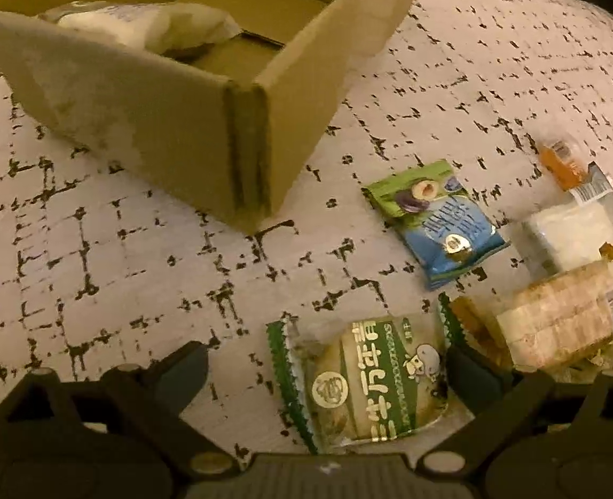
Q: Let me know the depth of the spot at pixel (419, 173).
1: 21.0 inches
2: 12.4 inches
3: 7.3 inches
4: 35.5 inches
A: 3: 7.3 inches
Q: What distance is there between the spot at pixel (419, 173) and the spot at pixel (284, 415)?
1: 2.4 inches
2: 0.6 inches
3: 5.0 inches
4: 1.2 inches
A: 3: 5.0 inches
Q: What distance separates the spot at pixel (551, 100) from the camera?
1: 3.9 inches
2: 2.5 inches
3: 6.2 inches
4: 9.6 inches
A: 4: 9.6 inches
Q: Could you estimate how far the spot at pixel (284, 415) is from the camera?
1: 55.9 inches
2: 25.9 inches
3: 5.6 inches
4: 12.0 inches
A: 3: 5.6 inches
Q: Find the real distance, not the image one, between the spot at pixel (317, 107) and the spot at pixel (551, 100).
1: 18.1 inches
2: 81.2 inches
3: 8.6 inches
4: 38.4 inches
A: 3: 8.6 inches
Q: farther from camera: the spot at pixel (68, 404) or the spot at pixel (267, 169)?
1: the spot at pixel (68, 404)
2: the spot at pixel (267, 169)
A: 2: the spot at pixel (267, 169)
